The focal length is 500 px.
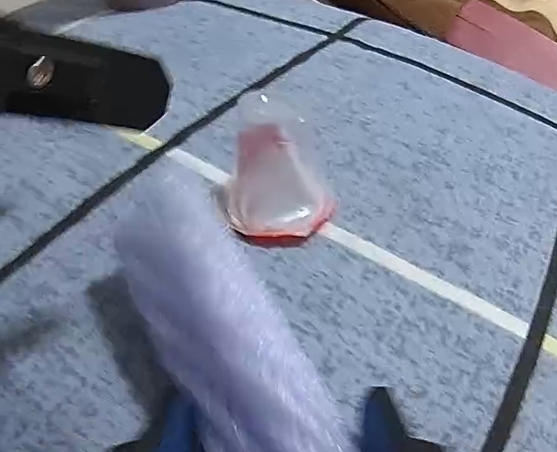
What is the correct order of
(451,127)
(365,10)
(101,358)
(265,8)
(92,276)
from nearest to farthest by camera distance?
1. (101,358)
2. (92,276)
3. (451,127)
4. (265,8)
5. (365,10)

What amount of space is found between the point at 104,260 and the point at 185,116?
3.53 inches

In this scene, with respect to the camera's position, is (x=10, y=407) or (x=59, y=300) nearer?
(x=10, y=407)

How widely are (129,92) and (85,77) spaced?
15 millimetres

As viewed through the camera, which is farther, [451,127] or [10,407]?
[451,127]

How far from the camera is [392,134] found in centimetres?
22.3

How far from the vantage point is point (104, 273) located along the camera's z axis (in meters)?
0.156

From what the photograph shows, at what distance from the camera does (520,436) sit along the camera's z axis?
0.121 meters

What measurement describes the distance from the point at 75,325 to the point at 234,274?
5.8 centimetres

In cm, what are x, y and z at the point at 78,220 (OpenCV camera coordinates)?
(-7.3, -0.3, 17.3)

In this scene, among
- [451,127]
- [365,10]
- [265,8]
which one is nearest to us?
[451,127]

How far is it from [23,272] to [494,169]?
0.197m

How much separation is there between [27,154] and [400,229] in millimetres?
160

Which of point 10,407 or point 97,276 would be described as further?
point 97,276

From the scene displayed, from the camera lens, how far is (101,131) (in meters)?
0.213

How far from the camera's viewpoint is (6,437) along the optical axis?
0.369 feet

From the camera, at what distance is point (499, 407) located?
129mm

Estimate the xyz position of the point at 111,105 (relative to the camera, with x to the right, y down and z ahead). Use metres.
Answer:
(-0.036, -0.027, 0.102)

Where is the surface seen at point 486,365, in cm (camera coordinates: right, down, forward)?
(6.4, 4.1, 13.9)

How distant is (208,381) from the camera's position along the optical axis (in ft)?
0.353

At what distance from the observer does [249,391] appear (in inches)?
3.99

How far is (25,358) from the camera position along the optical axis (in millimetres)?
131

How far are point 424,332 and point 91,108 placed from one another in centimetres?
11.3
